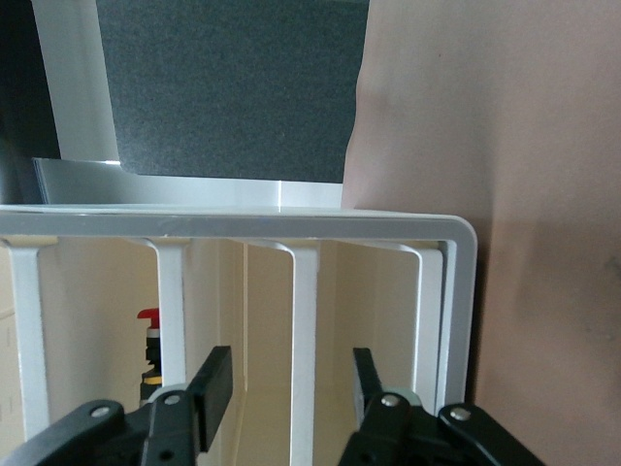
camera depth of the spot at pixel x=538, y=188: 15.6 cm
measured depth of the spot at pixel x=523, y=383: 16.1 cm
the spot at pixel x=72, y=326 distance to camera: 20.0 cm
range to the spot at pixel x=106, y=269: 22.4 cm
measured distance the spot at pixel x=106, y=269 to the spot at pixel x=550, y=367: 23.2 cm
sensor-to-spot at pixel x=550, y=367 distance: 14.5 cm
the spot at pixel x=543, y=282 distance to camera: 15.1 cm
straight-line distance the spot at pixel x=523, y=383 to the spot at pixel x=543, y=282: 4.6 cm
